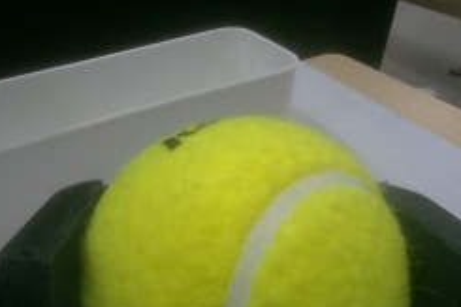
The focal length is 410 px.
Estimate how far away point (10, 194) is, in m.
0.24
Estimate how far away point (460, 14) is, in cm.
154.1
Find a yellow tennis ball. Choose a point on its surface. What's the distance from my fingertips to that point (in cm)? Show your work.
Where the fingertips would meet: pixel (229, 202), depth: about 11.2 cm
Yellow tennis ball: pixel (245, 290), depth: about 5.9 cm
Ahead = object depth - fingertip depth = 5.9 - 11.2 = -5.3 cm
Right of the fingertips: about -0.2 cm
Down from the fingertips: about 1.0 cm
Total distance = sqrt(ahead^2 + right^2 + down^2) = sqrt((-5.3)^2 + (-0.2)^2 + 1.0^2) = 5.4 cm
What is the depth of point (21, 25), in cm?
84.8
